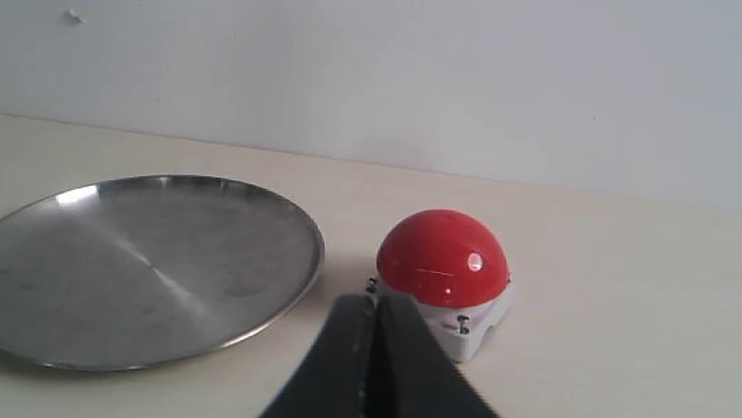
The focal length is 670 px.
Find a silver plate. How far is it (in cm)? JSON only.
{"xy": [134, 267], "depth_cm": 50.7}
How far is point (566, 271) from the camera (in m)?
0.556
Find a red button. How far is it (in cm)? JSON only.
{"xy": [442, 257], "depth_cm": 43.3}
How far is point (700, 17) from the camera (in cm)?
60.7
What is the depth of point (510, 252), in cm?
58.0
